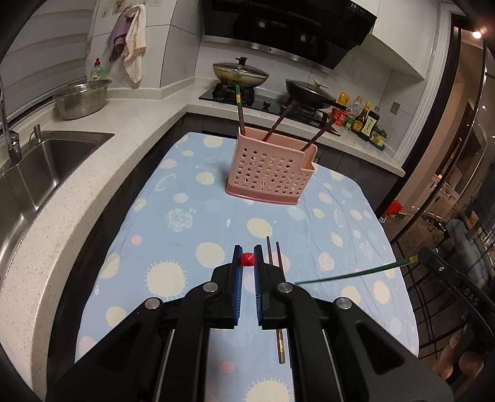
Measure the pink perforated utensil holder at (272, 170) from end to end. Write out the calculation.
Physical size ≈ 15.8 cm
Endpoints: (264, 201), (280, 135)
Size in the image = √((280 − 264)² + (201 − 135)²) = 68 px
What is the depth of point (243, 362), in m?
0.188
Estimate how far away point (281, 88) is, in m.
1.168
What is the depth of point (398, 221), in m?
1.994
